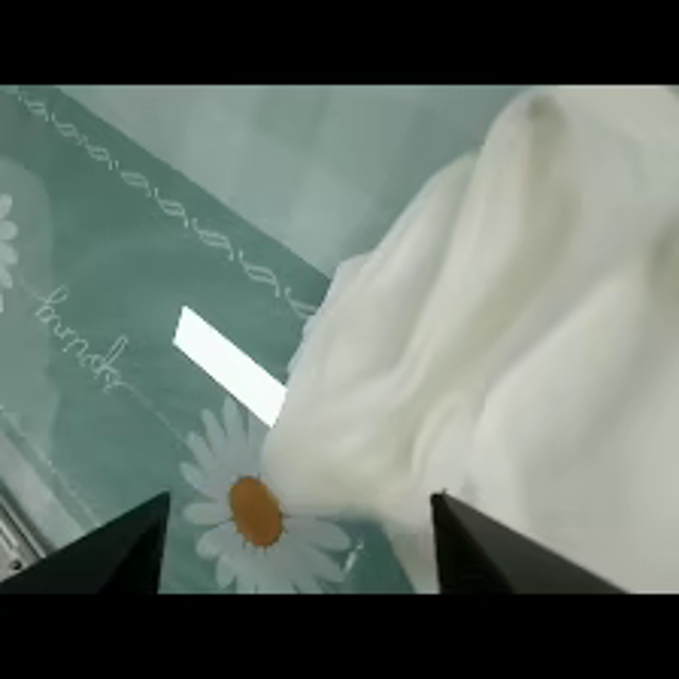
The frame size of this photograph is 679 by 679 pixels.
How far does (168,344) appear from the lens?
0.375m

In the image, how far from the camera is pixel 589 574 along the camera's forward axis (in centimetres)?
14.1

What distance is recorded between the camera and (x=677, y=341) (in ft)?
0.666

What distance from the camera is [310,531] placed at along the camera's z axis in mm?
328

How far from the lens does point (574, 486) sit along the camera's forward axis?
9.15 inches

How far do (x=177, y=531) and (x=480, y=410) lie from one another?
8.56 inches

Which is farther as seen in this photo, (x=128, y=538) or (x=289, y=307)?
(x=289, y=307)

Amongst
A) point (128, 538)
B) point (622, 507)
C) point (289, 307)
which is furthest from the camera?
point (289, 307)

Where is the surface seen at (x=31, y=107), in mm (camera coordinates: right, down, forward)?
(-158, -162, 419)

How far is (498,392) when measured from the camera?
0.800ft

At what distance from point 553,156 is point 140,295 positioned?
0.773ft

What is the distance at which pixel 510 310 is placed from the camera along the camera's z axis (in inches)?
9.32

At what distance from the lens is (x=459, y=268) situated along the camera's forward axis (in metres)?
0.241

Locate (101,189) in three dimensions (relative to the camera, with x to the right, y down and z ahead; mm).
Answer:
(-108, -105, 387)

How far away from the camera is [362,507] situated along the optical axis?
0.287 meters

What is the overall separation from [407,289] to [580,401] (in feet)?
0.241

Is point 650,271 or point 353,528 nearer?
point 650,271

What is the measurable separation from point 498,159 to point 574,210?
0.030m

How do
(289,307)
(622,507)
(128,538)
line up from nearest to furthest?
(128,538), (622,507), (289,307)

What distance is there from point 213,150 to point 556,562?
0.800 feet

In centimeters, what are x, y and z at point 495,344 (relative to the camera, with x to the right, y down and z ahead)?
(7.0, -1.2, 24.3)

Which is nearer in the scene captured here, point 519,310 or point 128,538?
point 128,538

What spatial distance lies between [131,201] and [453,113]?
0.638 ft
